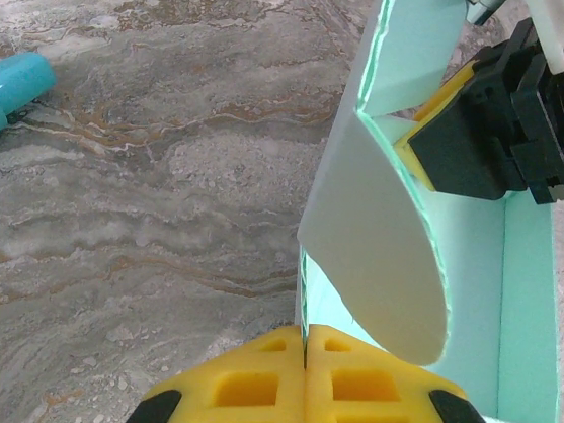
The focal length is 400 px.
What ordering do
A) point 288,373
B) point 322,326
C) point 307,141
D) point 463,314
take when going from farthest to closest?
point 307,141 > point 463,314 > point 322,326 > point 288,373

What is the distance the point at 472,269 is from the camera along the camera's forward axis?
0.242m

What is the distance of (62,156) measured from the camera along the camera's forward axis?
214 millimetres

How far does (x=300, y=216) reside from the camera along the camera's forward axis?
24.1 cm

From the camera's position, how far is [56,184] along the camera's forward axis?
0.207 m

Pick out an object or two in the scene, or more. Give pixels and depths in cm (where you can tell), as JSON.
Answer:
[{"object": "box", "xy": [394, 233]}, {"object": "teal marker pen", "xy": [5, 91], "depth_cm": 19.6}]

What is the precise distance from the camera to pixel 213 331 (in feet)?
0.652

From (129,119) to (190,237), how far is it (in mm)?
81

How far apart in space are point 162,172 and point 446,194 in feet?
0.577

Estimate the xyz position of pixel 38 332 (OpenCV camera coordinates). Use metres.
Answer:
(-0.106, 0.053, 0.178)

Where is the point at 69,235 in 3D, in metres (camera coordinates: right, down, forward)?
(-0.104, 0.012, 0.198)

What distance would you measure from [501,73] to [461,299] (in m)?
0.132

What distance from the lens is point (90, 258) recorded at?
197mm

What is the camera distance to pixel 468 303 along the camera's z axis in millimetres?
234

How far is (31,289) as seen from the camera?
0.184 metres

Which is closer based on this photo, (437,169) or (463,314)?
(437,169)

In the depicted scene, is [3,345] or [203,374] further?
[3,345]

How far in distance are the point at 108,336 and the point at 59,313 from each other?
0.080ft
